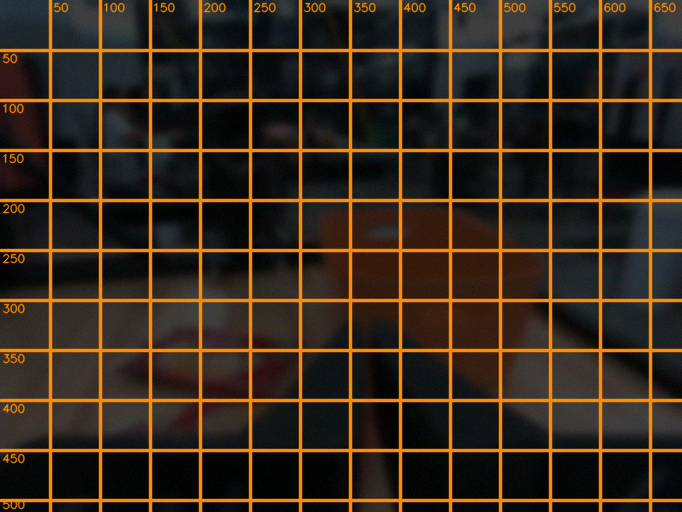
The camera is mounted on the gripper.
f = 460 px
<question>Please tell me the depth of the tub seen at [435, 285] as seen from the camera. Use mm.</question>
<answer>It's about 368 millimetres away.</answer>
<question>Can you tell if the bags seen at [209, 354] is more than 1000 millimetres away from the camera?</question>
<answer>No</answer>
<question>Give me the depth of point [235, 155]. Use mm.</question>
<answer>Roughly 574 millimetres from the viewpoint.</answer>
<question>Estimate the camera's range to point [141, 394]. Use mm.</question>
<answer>About 424 millimetres from the camera.</answer>
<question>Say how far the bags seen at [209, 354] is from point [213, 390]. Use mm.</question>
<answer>About 57 millimetres.</answer>
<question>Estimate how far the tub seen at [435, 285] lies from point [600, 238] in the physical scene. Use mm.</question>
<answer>Roughly 4066 millimetres in a straight line.</answer>
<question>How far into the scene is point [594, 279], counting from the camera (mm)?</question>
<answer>I'd estimate 2980 millimetres.</answer>
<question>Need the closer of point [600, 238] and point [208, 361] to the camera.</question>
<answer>That would be point [208, 361].</answer>
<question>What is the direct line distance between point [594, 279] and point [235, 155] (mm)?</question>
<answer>Looks like 2992 millimetres.</answer>
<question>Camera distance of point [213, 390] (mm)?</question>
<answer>The depth is 418 millimetres.</answer>
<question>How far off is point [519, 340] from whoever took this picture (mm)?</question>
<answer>Close to 412 millimetres.</answer>
